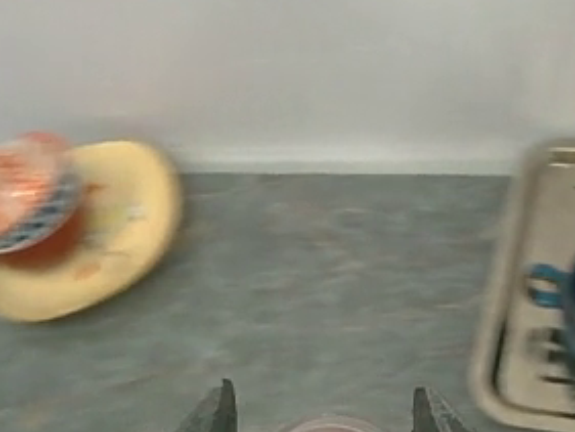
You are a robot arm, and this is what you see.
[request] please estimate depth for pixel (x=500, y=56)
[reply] 24.2 inches
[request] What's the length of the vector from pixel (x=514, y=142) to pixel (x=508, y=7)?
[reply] 5.1 inches
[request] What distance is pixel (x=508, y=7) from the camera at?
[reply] 22.9 inches
